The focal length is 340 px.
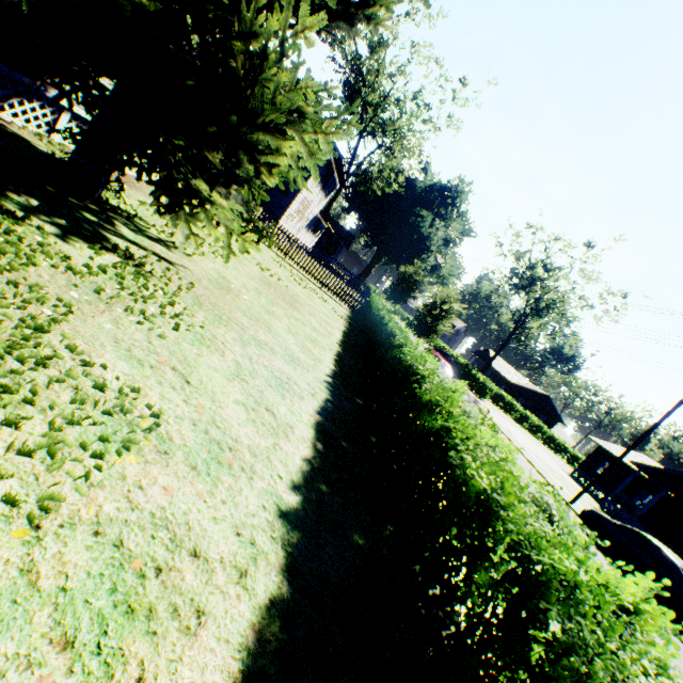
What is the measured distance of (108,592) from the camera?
1.98 meters

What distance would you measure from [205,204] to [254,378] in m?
3.94

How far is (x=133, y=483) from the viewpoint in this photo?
2.63 m

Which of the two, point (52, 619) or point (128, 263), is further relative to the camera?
point (128, 263)

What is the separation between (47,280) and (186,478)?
299 centimetres

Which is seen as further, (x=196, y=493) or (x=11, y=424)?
(x=196, y=493)

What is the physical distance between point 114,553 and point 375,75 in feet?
170

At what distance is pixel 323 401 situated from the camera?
6.63 meters

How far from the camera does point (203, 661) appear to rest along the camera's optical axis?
201cm

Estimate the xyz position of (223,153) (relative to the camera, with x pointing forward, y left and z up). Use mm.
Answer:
(6176, 2133, 3406)

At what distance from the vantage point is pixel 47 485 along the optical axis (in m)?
2.23

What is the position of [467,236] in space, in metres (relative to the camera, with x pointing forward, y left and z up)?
(71.31, -26.41, 21.95)

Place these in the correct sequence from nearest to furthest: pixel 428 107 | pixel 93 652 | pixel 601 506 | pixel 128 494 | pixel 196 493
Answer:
pixel 93 652
pixel 128 494
pixel 196 493
pixel 601 506
pixel 428 107

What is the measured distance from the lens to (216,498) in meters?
3.03

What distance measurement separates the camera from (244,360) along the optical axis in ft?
19.0

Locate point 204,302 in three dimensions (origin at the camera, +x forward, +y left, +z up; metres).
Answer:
(6.71, 2.69, 0.77)

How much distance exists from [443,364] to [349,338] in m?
7.30

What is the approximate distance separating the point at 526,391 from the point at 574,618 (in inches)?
2545

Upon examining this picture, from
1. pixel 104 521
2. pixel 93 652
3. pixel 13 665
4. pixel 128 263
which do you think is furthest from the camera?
pixel 128 263

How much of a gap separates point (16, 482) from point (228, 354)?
3498mm

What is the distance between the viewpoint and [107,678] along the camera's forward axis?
1698 millimetres

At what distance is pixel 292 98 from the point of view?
17.1 ft

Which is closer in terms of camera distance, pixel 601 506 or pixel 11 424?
pixel 11 424
